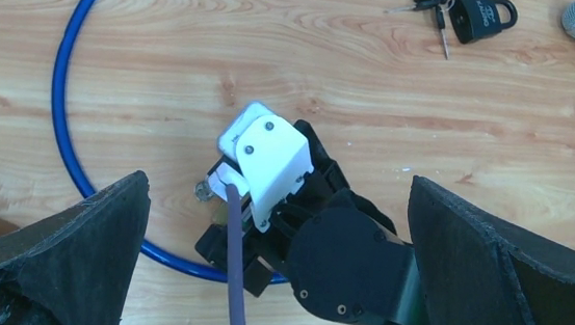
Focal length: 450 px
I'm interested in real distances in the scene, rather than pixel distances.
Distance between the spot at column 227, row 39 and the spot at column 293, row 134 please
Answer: about 22.7 centimetres
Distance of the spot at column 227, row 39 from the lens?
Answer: about 46.5 centimetres
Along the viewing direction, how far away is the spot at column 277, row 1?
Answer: about 48.4 centimetres
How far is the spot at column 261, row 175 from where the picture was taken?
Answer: about 27.3 centimetres
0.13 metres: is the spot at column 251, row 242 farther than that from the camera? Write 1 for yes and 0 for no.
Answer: 1
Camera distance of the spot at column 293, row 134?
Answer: about 27.9 centimetres
